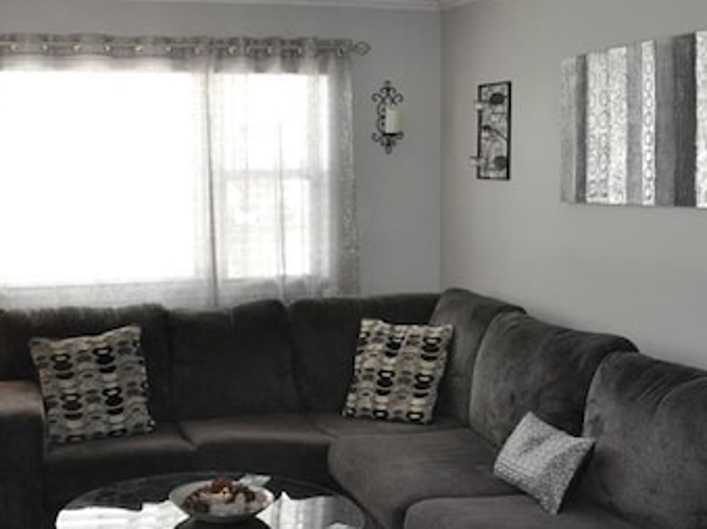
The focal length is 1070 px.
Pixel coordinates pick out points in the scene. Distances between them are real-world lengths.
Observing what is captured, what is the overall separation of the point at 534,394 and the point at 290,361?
136 cm

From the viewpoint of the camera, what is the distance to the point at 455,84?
226 inches

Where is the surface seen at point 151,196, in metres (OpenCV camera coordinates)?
(-1.01, -0.34, 5.33)

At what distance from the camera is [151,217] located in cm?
534

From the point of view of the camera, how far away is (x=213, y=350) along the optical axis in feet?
16.3

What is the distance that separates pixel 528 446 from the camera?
12.5 feet

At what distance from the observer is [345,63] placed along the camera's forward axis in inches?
220

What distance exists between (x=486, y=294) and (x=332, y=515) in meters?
2.15

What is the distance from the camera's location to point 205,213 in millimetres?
5395

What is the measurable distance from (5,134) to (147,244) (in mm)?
873

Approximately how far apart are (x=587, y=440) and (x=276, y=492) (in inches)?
42.6

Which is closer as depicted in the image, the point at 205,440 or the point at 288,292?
the point at 205,440

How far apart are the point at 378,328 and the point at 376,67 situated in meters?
1.52

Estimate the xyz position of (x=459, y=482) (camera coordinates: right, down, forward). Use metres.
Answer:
(0.38, 0.77, 3.86)

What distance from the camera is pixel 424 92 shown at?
19.3ft

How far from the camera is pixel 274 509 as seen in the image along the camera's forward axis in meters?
3.63

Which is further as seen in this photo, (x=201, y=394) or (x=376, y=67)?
(x=376, y=67)

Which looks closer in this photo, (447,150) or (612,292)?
(612,292)

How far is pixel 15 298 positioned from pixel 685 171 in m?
3.13

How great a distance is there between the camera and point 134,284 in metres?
5.34

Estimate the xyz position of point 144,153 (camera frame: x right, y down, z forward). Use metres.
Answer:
(-1.04, -0.56, 5.30)
